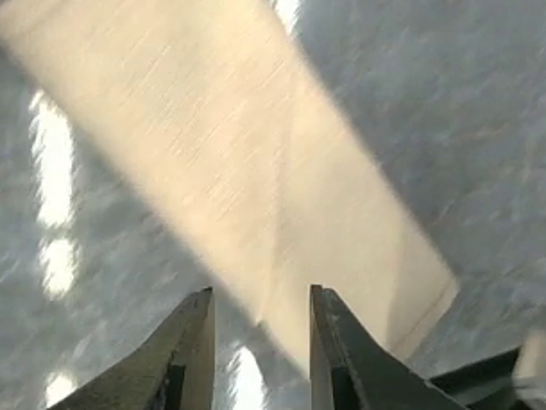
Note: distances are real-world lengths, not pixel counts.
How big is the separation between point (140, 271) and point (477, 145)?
7.87 inches

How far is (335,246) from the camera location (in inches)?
12.91

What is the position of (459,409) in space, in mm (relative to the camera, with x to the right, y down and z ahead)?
(23, 25, 87)

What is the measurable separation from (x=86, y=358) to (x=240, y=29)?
15.5 centimetres

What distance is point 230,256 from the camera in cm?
29.1

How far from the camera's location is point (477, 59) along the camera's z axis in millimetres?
361

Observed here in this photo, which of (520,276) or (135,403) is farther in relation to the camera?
(520,276)

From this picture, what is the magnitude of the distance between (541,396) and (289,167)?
5.10 inches

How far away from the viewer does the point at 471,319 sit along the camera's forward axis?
1.485ft

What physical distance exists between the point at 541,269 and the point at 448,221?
11.7 cm

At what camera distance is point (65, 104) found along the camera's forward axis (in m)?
0.239

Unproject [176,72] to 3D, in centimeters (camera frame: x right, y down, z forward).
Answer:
(-3.4, -4.6, 24.5)

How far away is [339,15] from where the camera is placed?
30.3 cm

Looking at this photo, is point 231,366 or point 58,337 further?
point 231,366

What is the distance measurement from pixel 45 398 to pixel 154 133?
132 millimetres

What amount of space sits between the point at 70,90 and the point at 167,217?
6.0 centimetres

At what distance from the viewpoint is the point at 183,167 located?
25.9cm

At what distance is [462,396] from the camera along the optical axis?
0.483m

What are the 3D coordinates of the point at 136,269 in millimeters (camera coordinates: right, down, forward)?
(-58, 28, 298)

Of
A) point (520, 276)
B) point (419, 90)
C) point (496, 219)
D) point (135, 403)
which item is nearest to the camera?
point (135, 403)

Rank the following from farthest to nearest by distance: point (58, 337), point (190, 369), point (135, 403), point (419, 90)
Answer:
point (419, 90) → point (58, 337) → point (190, 369) → point (135, 403)

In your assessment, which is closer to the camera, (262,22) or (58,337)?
(262,22)

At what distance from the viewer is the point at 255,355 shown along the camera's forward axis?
14.07 inches
